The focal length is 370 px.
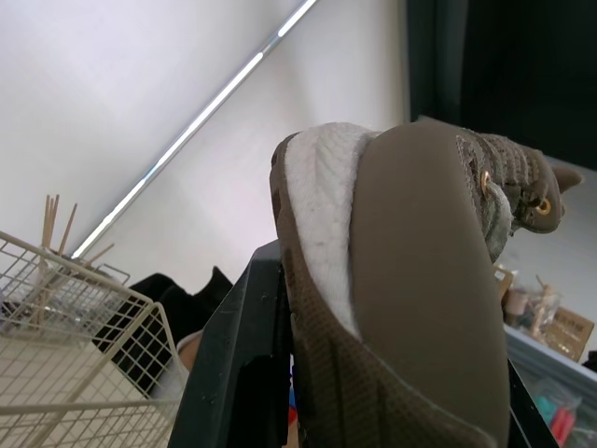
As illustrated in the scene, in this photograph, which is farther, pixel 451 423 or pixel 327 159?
pixel 327 159

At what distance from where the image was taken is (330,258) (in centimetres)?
6.2

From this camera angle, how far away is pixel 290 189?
0.072 metres

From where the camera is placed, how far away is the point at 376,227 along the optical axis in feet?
0.214

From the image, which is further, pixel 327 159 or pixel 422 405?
pixel 327 159

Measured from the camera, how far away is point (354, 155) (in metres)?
0.080

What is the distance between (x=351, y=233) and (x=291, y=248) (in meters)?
0.011

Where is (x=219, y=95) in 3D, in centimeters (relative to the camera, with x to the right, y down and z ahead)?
(-24.6, -38.5, 113.3)

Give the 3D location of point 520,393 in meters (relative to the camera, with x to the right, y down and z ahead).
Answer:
(0.041, 0.032, 0.067)

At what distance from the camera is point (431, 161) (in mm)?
74

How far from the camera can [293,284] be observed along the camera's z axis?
0.211 ft

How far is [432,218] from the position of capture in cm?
6.5

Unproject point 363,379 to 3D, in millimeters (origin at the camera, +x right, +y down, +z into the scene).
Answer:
(11, 26, 61)

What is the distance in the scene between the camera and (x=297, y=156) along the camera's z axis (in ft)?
0.262

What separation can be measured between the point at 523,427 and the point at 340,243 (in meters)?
0.044

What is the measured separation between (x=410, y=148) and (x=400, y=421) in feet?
0.169

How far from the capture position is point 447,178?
0.071m

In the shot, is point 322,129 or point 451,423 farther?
point 322,129

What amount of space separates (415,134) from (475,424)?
5.6cm
